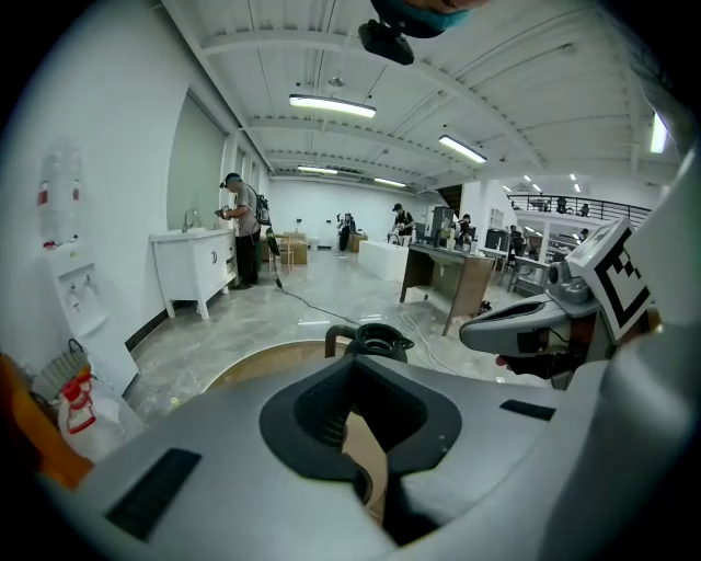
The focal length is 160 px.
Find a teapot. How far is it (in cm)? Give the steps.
Pixel: (372, 338)
Edge pixels: (325, 338), (413, 343)
Apparent span = sqrt((413 - 325)**2 + (343 - 338)**2) = 88 px
Physical span ~ 18.1 cm
Distance = focal length * physical span / apparent span = 160 * 18.1 / 88 = 32.9 cm
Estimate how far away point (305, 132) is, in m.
2.901
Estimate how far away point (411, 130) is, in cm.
254.5
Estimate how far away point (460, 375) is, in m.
0.940
